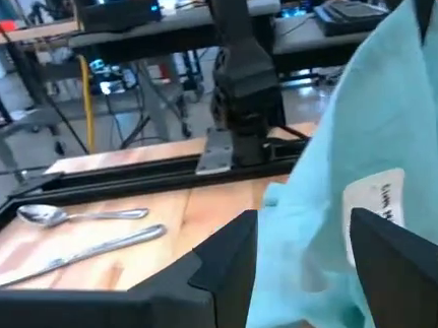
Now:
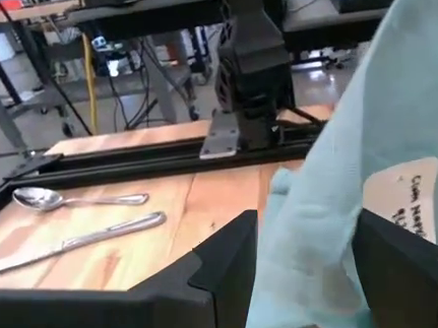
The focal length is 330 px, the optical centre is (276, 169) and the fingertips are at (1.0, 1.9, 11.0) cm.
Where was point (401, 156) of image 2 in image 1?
[373, 168]
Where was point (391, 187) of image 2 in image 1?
[366, 194]
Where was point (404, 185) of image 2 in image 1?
[377, 193]
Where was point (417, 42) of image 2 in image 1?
[379, 79]
